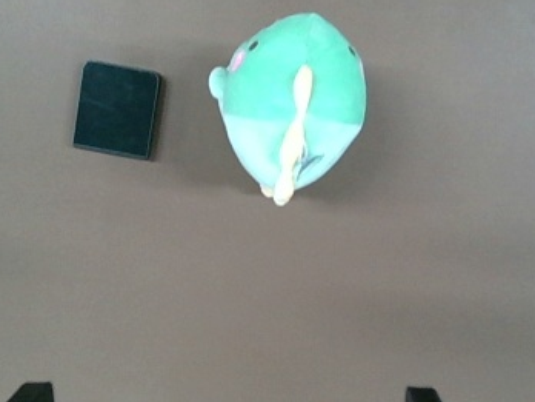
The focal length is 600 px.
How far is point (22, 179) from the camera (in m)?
0.58
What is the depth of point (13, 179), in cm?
58.1
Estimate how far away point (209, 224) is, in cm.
59.1
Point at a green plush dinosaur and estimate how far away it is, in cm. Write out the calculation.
Pixel: (289, 93)
Opposite edges: (232, 147), (355, 54)
Size in pixels = sqrt((355 - 232)^2 + (147 - 54)^2) = 154 px
Real size ≈ 10.8 cm
Depth = focal length * real size / size in pixels = 600 * 10.8 / 154 = 42.1 cm
